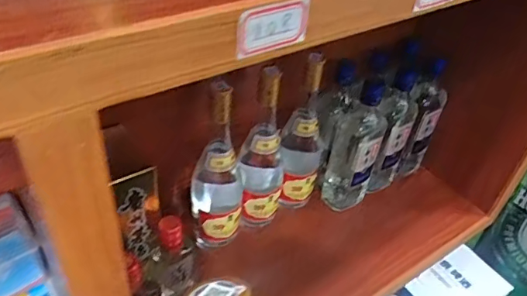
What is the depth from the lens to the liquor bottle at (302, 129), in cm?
70.8
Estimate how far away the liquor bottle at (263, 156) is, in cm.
67.1
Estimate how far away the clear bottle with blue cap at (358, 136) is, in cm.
72.8
